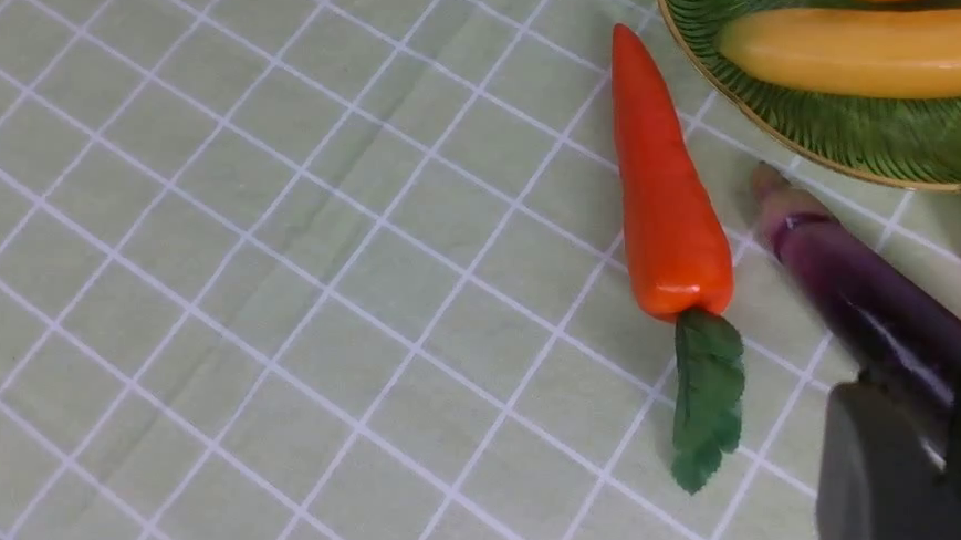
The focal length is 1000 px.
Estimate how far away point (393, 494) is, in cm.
41.1
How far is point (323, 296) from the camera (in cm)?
44.6
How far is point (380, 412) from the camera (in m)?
0.424
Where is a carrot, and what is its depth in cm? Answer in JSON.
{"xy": [675, 241], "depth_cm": 40.3}
